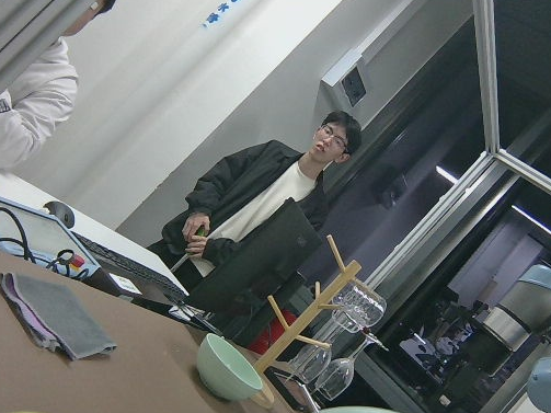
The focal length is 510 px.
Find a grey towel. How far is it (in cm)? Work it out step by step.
Position in the image: (56, 320)
Edge pixels: (19, 274), (86, 355)
Size in the image = √((86 - 19)² + (355 - 274)²) = 105 px
Actual size ≈ 12.8 cm
Depth = focal length × actual size / size in the image = 510 × 12.8 / 105 = 62.2 cm
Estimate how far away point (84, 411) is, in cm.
52.4
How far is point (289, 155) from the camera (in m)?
2.122
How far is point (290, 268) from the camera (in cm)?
139.9
